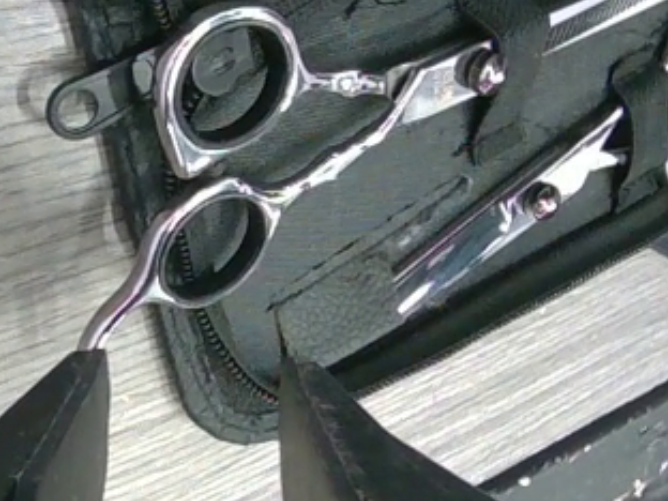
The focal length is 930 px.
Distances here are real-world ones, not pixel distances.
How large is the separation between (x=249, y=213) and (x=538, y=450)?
0.173 m

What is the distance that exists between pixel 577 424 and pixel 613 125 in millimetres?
120

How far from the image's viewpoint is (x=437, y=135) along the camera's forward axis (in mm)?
203

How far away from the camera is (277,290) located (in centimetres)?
19.0

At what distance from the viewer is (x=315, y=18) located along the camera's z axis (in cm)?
16.4

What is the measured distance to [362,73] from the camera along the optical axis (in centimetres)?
17.5

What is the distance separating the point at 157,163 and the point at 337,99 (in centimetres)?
3.7

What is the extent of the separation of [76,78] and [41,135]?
0.47 inches

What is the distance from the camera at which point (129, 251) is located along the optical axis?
16.9 cm

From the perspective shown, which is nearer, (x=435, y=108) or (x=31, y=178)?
(x=31, y=178)

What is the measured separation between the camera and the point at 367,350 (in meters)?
0.212

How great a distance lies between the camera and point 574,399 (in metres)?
0.308

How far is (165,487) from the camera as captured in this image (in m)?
0.201

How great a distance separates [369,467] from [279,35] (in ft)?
0.268

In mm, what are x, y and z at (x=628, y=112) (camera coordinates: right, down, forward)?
(70, -33, 236)

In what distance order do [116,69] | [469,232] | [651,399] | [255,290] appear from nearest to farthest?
[116,69], [255,290], [469,232], [651,399]

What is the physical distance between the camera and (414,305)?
214mm

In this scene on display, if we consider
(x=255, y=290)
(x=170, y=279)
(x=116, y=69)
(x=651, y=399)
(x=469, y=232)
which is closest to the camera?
(x=116, y=69)

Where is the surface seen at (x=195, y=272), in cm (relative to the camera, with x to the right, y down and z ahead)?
(-2.6, 0.4, 17.1)

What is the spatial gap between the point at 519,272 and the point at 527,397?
0.064 meters

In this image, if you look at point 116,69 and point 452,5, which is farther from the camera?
point 452,5

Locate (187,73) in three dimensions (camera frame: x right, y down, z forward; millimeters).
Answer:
(-24, -28, 146)
